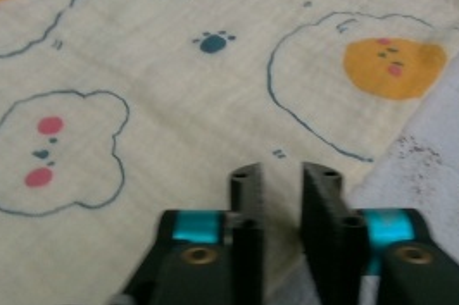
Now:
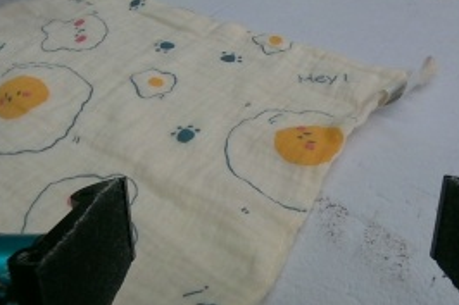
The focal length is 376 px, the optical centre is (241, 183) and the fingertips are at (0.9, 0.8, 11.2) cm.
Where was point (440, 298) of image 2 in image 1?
out of view
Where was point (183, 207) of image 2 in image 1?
[191, 142]
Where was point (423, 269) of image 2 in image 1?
out of view
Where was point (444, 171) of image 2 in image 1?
out of view
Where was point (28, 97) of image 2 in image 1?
out of view
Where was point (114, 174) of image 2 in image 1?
[100, 92]
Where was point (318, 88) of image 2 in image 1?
out of view
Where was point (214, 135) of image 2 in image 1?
[256, 46]
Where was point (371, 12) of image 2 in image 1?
out of view
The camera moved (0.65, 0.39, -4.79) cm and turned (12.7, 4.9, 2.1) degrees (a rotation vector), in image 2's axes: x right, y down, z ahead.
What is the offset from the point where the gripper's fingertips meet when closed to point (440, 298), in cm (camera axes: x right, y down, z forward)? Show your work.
Same point in image 1: out of view, so can't triangulate
Depth ≈ 14.4 cm
Right of the camera = (x - centre x) · depth / focal length = (440 - 241) · 14.4 / 376 = 7.6 cm
Down from the camera = (y - centre y) · depth / focal length = (298 - 183) · 14.4 / 376 = 4.4 cm
Offset = (right, down, depth) - fingertips = (7.6, 4.4, 14.4) - (0.9, 0.8, 11.2) = (6.7, 3.6, 3.2) cm
Between the fingers? no
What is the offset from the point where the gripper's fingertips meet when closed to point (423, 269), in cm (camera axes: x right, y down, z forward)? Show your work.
Same point in image 1: out of view, so can't triangulate
Depth ≈ 15.2 cm
Right of the camera = (x - centre x) · depth / focal length = (423 - 241) · 15.2 / 376 = 7.4 cm
Down from the camera = (y - centre y) · depth / focal length = (269 - 183) · 15.2 / 376 = 3.5 cm
Offset = (right, down, depth) - fingertips = (7.4, 3.5, 15.2) - (0.9, 0.8, 11.2) = (6.5, 2.7, 4.0) cm
Between the fingers? no
